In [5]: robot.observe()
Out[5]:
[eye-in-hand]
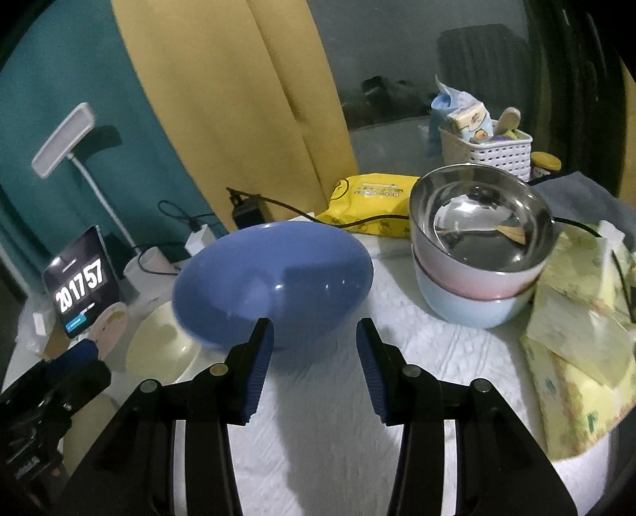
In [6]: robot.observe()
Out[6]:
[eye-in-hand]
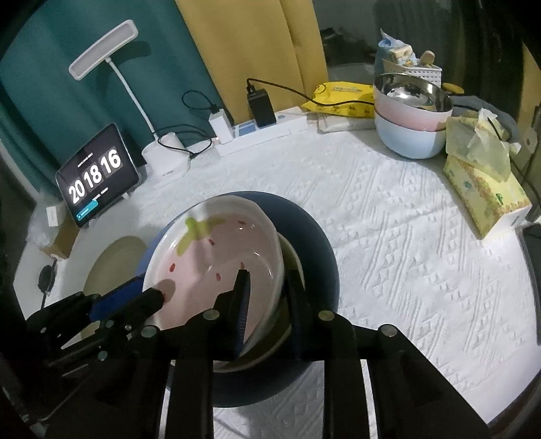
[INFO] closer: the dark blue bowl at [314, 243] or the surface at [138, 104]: the dark blue bowl at [314, 243]
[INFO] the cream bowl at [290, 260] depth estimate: 125mm
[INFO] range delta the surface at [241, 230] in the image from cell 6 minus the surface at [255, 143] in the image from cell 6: -226mm
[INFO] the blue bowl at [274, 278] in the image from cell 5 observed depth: 251mm
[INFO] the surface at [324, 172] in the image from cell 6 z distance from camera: 282mm
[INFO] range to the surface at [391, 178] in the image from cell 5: 280mm
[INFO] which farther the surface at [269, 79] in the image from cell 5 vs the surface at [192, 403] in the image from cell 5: the surface at [269, 79] in the image from cell 5
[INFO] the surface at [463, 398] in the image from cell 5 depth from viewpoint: 63mm
